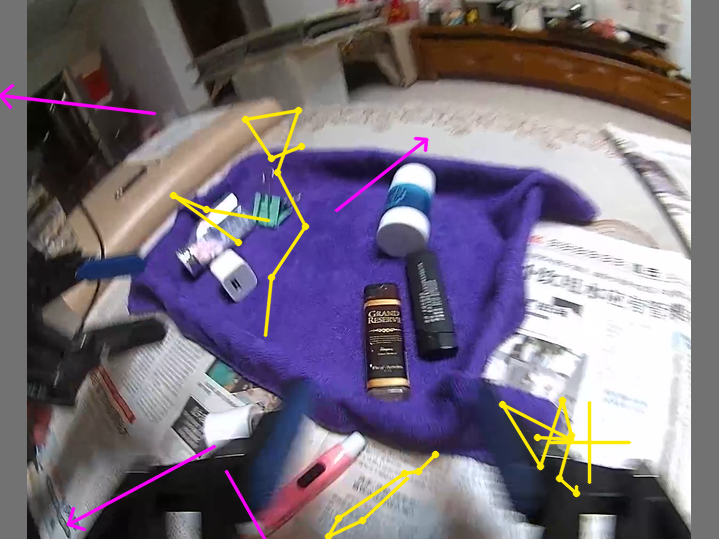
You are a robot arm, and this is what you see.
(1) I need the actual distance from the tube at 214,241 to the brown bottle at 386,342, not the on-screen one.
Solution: Roughly 19.6 cm
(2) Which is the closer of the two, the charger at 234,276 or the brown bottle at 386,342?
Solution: The brown bottle
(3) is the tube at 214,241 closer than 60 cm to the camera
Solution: Yes
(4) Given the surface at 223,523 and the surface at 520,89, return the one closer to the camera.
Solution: The surface at 223,523
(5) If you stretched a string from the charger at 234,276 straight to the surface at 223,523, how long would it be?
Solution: Roughly 21.1 cm
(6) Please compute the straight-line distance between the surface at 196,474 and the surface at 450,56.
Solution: Roughly 215.0 cm
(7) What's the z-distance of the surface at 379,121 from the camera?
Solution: Roughly 45.1 cm
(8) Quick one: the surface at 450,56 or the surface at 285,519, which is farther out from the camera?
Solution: The surface at 450,56
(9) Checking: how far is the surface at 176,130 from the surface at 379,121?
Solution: Roughly 51.3 cm
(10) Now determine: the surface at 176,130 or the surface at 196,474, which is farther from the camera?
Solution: The surface at 176,130
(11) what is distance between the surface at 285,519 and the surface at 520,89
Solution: Roughly 208.5 cm
